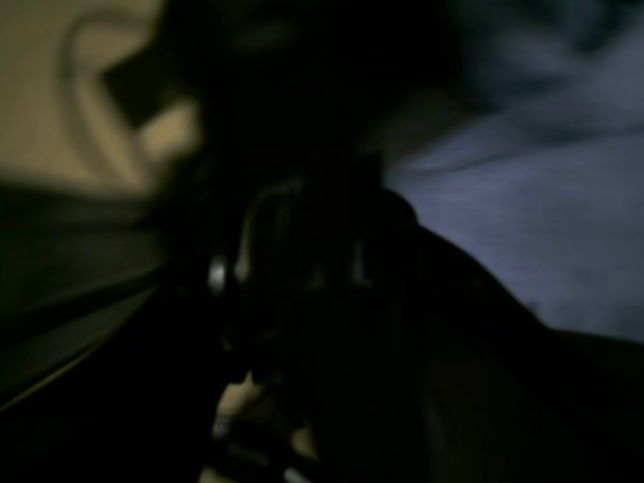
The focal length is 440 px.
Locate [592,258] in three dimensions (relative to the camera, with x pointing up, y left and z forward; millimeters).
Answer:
(-8, -125, 203)

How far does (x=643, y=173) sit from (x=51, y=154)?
0.269m

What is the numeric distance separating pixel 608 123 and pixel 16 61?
0.264 metres

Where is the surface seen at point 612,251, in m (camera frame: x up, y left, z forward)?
(-0.004, -0.136, 0.206)

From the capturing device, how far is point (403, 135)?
196mm

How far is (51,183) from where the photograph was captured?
0.192m

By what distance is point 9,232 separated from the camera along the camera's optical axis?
0.193 metres

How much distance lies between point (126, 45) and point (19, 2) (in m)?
0.047

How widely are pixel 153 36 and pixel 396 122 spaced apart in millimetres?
112

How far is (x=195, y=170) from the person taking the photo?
0.195m

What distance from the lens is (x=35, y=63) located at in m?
0.186

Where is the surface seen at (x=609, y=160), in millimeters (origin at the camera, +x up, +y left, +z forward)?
(38, -134, 203)

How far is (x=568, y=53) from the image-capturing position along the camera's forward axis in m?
0.198

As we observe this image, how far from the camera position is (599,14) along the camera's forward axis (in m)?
0.197

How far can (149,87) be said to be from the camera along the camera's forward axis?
7.49 inches

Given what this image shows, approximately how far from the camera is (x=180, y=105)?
192mm

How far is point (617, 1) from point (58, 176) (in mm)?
263

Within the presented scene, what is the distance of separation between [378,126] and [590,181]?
0.103 m
